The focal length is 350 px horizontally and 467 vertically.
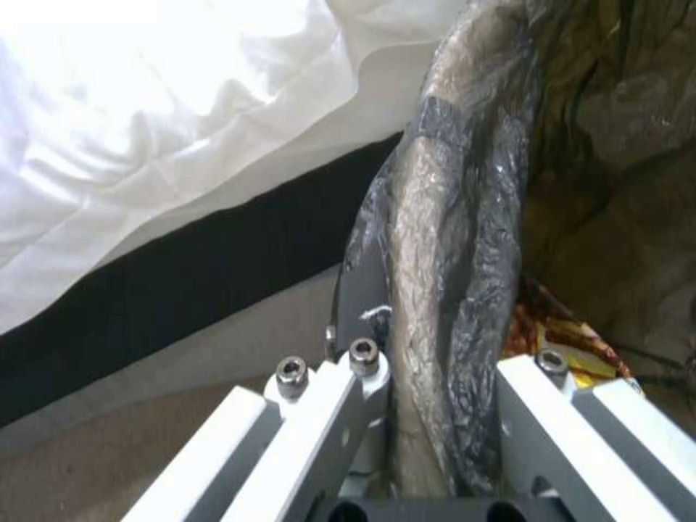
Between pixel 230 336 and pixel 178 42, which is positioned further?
pixel 230 336

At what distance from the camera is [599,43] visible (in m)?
0.165

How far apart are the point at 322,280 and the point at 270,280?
7.1 cm

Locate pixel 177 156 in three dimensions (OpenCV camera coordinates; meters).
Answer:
(-0.130, -0.062, 0.269)

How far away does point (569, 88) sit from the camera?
0.592ft

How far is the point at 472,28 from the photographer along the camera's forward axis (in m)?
0.126

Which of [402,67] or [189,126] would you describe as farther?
[402,67]

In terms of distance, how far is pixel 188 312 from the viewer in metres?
0.443

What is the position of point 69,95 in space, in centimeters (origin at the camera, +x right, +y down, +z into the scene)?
(-18.0, -8.3, 22.7)

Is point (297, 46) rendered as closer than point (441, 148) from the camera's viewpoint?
No

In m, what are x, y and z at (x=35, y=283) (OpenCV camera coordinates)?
(-0.243, 0.010, 0.273)

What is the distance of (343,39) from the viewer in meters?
0.277

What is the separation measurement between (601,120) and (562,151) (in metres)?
0.022

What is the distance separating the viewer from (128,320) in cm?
42.2

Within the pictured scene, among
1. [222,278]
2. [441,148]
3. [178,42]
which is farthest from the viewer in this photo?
[222,278]

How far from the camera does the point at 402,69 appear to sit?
0.319 metres

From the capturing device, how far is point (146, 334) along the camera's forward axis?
44.6 centimetres

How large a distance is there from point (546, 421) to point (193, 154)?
0.270 metres

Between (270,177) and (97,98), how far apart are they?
152mm

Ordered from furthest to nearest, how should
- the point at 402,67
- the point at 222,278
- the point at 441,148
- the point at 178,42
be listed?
the point at 222,278 > the point at 402,67 > the point at 178,42 > the point at 441,148

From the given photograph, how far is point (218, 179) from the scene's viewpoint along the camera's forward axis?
0.297 m

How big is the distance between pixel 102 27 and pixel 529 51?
0.246 metres

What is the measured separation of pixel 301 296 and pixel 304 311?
0.023 m
